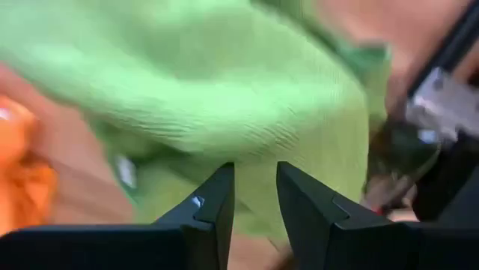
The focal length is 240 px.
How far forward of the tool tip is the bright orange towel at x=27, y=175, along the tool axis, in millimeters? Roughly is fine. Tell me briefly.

It's 180 millimetres.

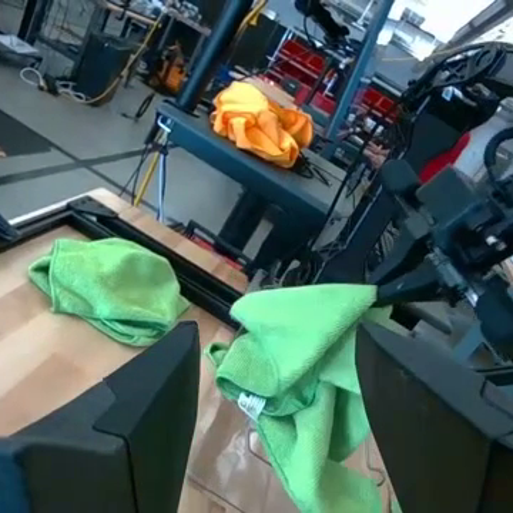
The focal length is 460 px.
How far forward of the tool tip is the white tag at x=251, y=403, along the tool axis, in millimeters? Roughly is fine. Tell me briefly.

It's 212 millimetres.

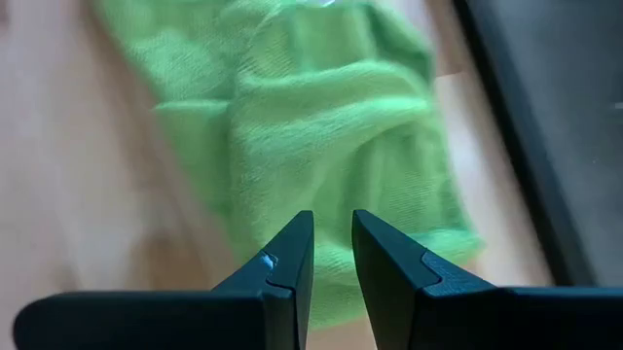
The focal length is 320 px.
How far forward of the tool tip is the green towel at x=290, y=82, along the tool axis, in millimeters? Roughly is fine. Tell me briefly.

It's 63 millimetres.

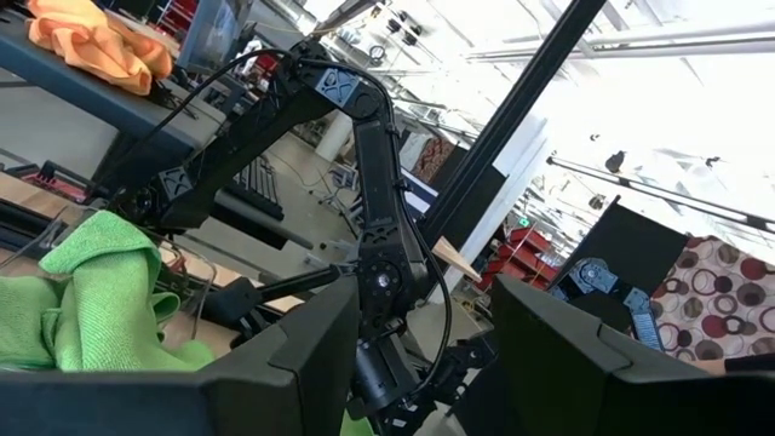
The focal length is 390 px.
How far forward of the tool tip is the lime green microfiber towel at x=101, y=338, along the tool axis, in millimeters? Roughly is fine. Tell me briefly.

It's 138 millimetres.

